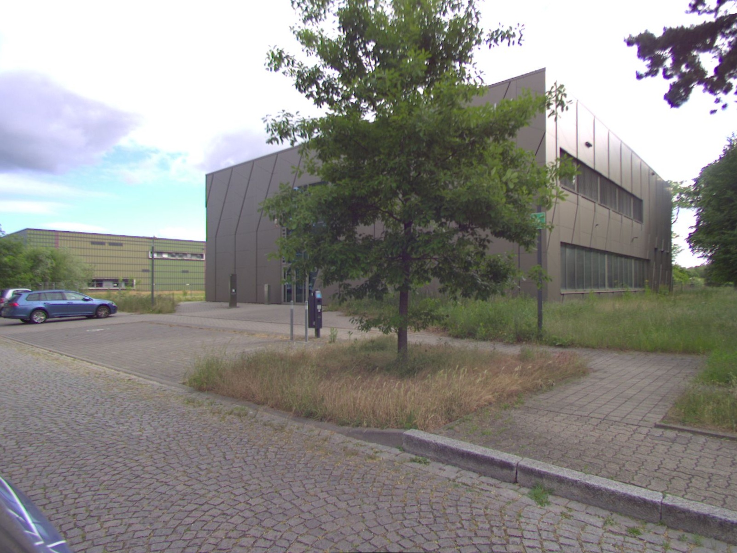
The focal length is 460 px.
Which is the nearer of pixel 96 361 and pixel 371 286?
pixel 371 286

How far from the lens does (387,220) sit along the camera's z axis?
8.65m

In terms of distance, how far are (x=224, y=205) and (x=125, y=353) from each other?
25.1 metres

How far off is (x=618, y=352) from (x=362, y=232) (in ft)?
20.1

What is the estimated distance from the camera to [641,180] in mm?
31491

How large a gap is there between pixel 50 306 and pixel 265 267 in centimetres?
1261

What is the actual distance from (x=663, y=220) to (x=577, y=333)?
110 feet

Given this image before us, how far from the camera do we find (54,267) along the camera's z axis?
2428 inches

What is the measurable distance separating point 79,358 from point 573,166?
11459 mm

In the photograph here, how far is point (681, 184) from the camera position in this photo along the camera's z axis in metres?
75.6

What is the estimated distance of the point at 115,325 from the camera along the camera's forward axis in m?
19.8

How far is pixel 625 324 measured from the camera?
37.4 feet

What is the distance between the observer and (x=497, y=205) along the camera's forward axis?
582cm

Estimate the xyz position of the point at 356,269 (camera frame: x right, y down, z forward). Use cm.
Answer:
(-17, -9, 665)

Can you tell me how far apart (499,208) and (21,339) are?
54.7 feet

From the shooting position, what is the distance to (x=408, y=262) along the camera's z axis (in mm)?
7509

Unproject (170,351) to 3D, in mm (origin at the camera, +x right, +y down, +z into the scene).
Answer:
(-4995, 1845, 11812)

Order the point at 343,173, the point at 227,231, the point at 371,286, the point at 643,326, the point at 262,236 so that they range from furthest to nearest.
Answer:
1. the point at 227,231
2. the point at 262,236
3. the point at 643,326
4. the point at 371,286
5. the point at 343,173

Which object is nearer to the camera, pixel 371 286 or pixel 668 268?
pixel 371 286

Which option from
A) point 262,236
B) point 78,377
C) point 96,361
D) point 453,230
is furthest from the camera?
point 262,236

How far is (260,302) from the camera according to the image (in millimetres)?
31748

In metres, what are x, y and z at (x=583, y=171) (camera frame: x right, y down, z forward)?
(3.41, -1.62, 7.17)

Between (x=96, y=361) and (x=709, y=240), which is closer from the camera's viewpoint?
(x=96, y=361)
